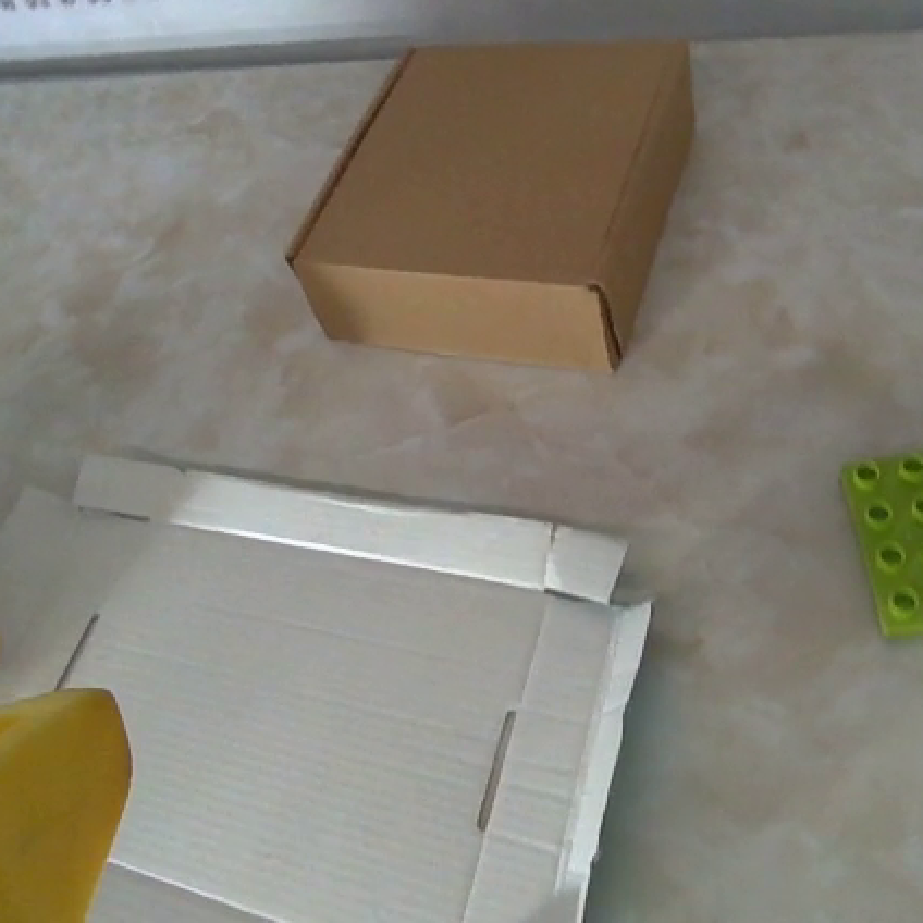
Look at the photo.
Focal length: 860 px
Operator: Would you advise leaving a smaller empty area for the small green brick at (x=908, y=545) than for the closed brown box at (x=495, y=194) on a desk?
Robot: Yes
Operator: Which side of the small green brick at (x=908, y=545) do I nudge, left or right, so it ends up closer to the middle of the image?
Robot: Right
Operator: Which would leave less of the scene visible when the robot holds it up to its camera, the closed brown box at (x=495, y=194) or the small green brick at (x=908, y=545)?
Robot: The closed brown box
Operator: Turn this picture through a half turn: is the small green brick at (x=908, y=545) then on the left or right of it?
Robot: Left
